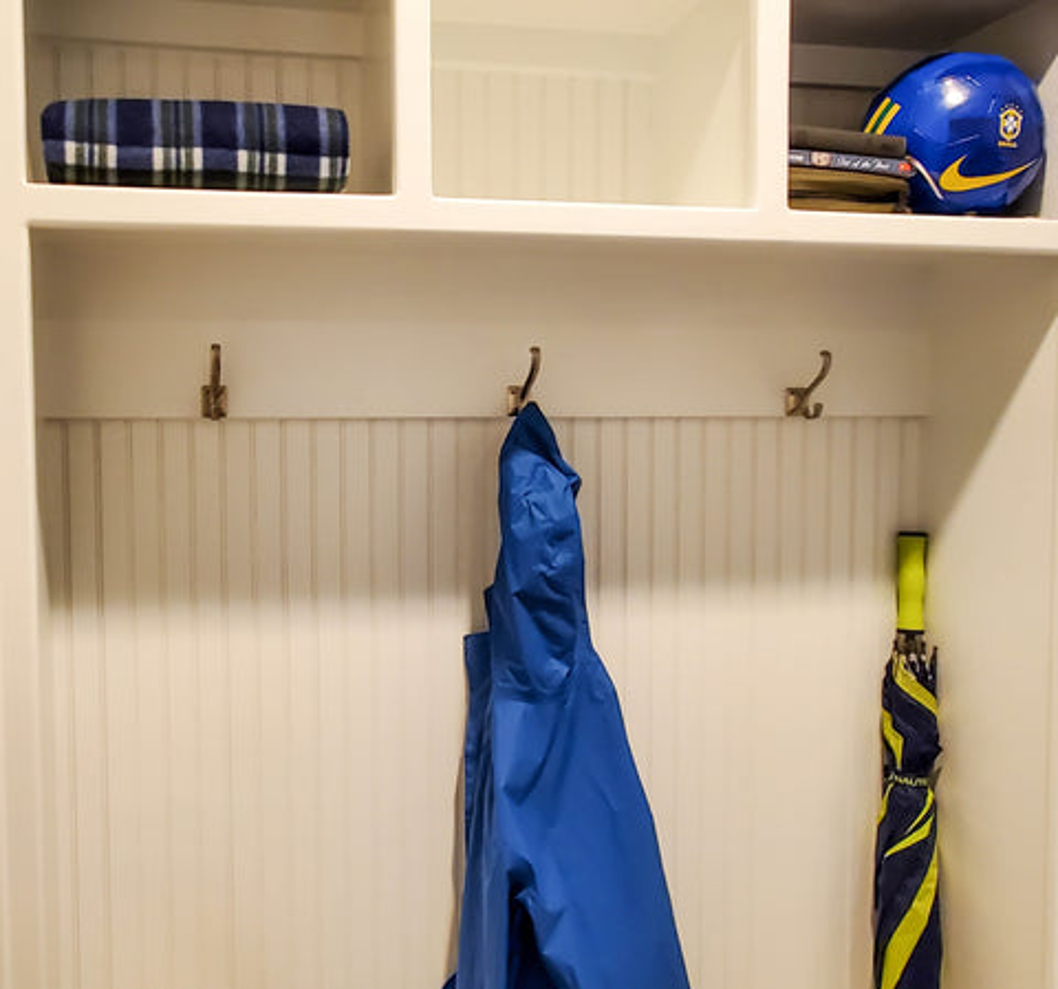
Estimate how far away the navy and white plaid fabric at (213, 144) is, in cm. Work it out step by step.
Edges: (41, 138), (349, 149)
Physical size ≈ 28.3 cm
Apparent size = √((349 − 41)² + (149 − 138)²) = 308 px
Focal length ≈ 1150 px
Distance from the camera = focal length × physical size ÷ apparent size = 1150 × 28.3 ÷ 308 = 105.7 cm
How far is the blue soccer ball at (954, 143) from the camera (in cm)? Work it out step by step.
Edges: (862, 128), (1045, 129)
Physical size ≈ 19.8 cm
Apparent size = √((1045 − 862)² + (129 − 128)²) = 183 px
Distance from the camera = focal length × physical size ÷ apparent size = 1150 × 19.8 ÷ 183 = 124.4 cm
